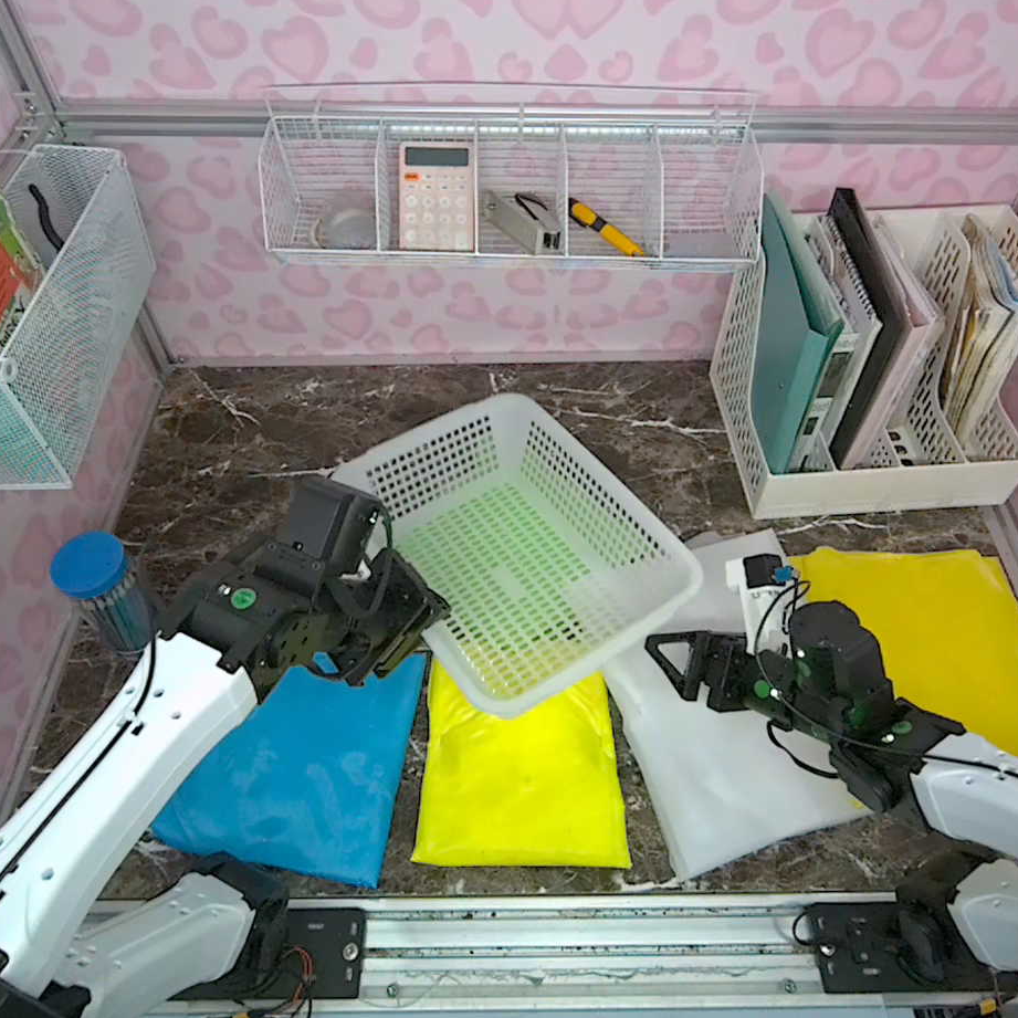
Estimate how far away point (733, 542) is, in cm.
100.1
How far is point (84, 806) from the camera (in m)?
0.434
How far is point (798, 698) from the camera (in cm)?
71.8
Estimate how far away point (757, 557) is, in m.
0.783
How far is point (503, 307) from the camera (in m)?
1.207
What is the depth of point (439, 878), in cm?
79.3
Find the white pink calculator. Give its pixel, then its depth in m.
(437, 188), 0.967 m
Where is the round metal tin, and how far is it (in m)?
(349, 226), 0.949 m
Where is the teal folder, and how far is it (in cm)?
(797, 334), 83.4 cm
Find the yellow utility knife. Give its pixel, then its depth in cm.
(578, 211), 101.1 cm
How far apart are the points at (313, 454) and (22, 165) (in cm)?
47.4
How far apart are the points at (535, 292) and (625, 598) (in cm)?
47.8
